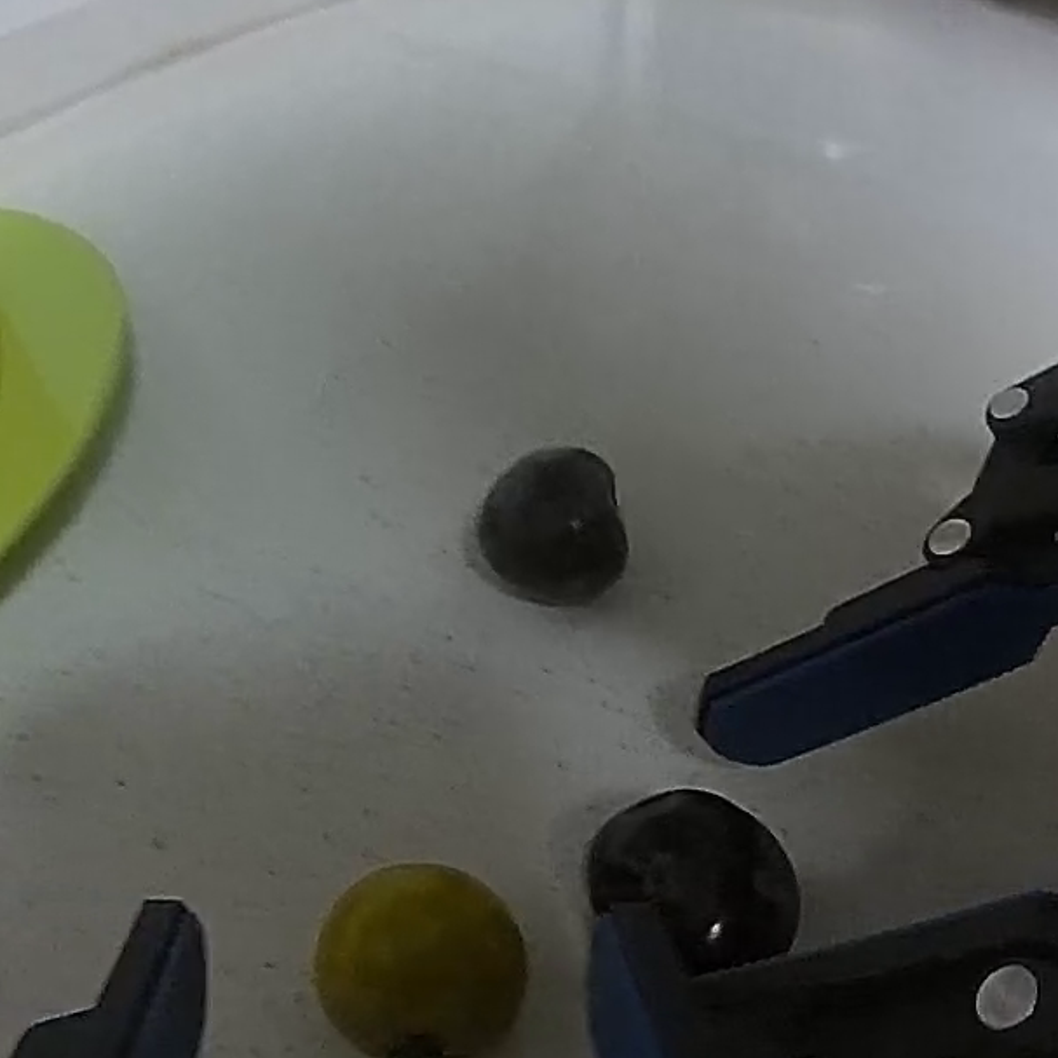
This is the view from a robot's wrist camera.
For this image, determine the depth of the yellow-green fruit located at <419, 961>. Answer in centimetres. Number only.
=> 13.0
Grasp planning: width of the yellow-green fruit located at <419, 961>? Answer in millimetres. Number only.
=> 29
